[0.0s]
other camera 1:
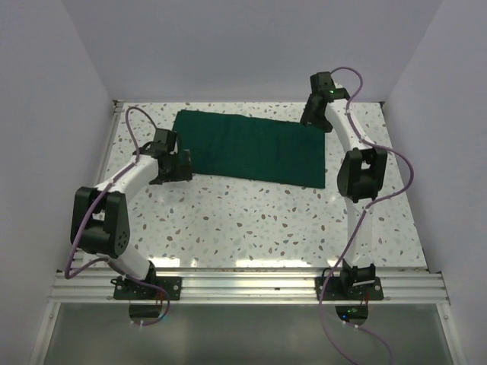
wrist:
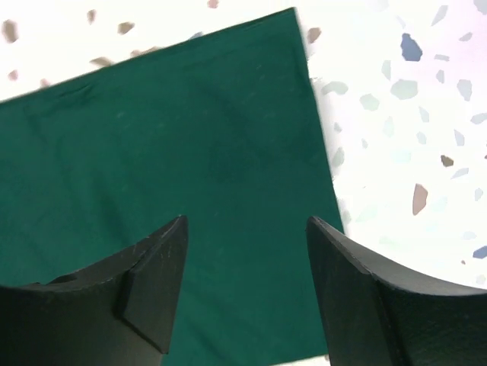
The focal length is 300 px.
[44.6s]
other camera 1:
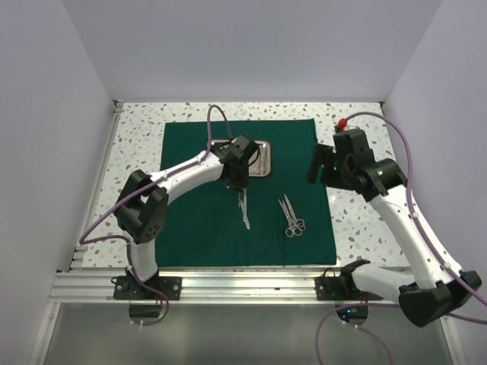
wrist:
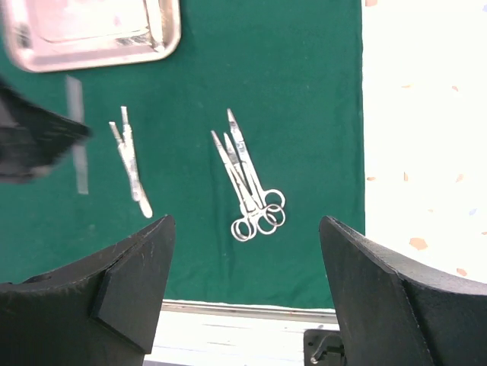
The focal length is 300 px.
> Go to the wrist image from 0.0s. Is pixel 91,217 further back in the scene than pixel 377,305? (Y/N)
Y
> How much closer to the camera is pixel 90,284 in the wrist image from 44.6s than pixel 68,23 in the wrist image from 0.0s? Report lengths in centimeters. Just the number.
14.7
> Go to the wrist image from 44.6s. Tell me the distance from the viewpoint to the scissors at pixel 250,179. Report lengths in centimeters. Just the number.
36.7
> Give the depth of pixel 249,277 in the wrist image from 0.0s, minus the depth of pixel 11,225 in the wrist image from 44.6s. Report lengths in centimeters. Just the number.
-20.1
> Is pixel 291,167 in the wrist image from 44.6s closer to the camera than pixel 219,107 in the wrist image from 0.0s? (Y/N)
N
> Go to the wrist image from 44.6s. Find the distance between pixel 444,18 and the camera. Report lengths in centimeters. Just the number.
29.0
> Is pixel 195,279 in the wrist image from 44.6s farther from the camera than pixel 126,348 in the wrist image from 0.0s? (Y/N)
Y
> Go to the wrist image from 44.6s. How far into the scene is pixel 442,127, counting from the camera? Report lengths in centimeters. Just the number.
31.0
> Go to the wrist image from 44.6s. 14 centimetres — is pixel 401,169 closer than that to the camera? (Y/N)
N
